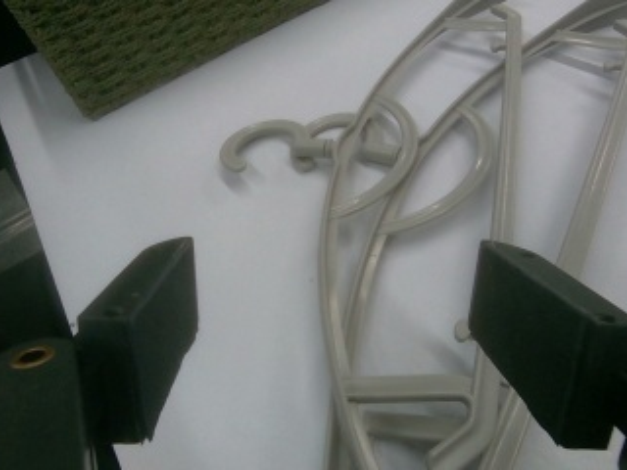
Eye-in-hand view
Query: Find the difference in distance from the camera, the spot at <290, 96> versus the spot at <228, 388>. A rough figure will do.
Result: 14 cm
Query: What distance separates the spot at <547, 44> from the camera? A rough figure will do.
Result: 32 cm
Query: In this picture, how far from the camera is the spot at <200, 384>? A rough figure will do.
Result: 21 cm
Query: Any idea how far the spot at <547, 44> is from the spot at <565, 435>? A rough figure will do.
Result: 33 cm
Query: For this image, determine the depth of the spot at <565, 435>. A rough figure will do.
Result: 7 cm
